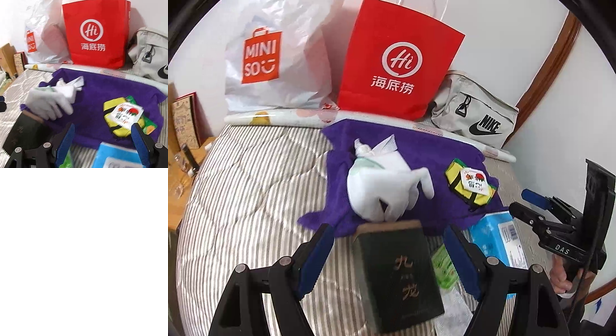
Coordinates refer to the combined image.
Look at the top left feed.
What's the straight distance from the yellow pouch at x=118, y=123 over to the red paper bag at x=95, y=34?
296 mm

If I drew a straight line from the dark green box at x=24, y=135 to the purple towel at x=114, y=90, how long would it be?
276 mm

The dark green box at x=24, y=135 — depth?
182 mm

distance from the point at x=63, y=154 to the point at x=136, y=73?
351 mm

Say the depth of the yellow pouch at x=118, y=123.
198 mm

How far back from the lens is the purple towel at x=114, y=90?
311 mm

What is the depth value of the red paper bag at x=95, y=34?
341 mm

